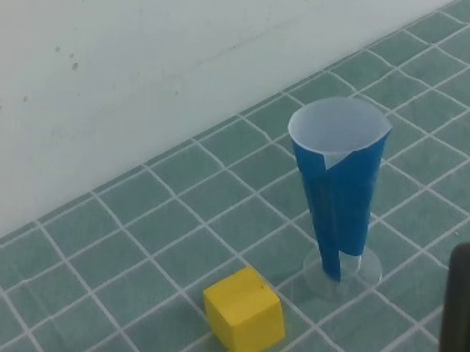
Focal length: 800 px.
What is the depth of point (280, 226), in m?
0.603
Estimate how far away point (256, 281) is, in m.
0.507
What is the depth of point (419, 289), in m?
0.537
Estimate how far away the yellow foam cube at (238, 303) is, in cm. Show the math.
Physical size ≈ 5.0 cm
Edge pixels: (224, 278), (265, 348)
Size in pixels = √((265 - 224)² + (348 - 278)²) = 81 px
Distance = focal length · physical size / size in pixels = 800 · 5.0 / 81 = 49.4 cm
